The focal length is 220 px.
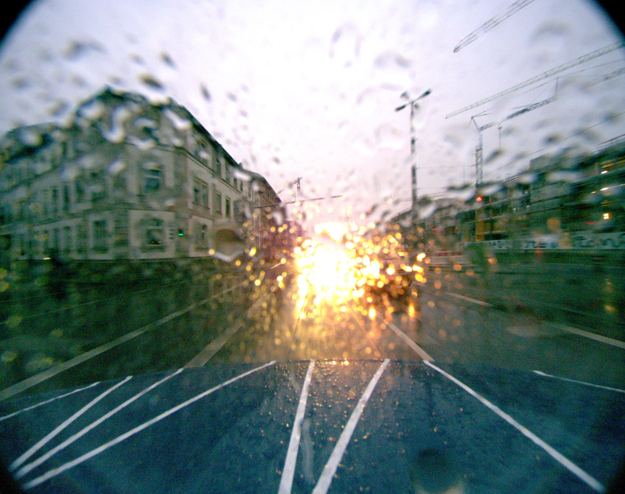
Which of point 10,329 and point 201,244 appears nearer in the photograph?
point 10,329

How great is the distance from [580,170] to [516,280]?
49024 millimetres

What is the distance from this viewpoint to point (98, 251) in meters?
16.0

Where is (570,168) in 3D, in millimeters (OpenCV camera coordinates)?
(47110, -14784, 40293)

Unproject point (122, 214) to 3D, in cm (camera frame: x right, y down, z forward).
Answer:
(-1274, -231, 1464)

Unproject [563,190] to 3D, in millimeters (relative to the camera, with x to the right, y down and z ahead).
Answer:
(46580, -10983, 40866)

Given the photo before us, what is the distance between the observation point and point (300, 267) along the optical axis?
1609cm

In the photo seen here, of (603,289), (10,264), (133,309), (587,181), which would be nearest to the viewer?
(603,289)

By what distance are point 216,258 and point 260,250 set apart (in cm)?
1741

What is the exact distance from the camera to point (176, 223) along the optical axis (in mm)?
16107

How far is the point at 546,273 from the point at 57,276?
3164cm

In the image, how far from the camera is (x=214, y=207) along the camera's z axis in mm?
21172

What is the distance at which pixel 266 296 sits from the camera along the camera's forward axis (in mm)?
8110

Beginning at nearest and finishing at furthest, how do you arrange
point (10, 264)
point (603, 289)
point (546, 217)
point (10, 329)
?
1. point (10, 329)
2. point (603, 289)
3. point (10, 264)
4. point (546, 217)

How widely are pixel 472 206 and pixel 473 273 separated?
75.2 m

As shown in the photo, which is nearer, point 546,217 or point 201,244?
point 201,244

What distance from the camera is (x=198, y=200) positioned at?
61.4 feet

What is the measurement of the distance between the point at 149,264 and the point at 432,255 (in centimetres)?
1956

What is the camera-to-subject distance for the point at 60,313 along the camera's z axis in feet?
20.8

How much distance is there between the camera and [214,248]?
21.1 meters

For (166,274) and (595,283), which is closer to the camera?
(595,283)

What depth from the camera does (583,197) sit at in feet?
133

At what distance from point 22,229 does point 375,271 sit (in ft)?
125
